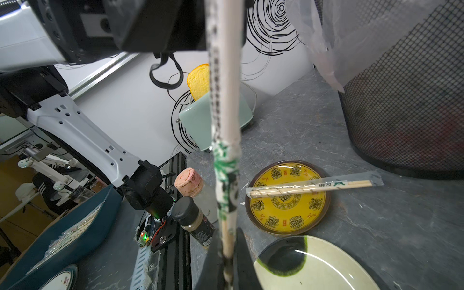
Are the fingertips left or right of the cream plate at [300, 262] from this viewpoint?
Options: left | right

left

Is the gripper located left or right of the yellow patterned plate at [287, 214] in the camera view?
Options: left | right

left

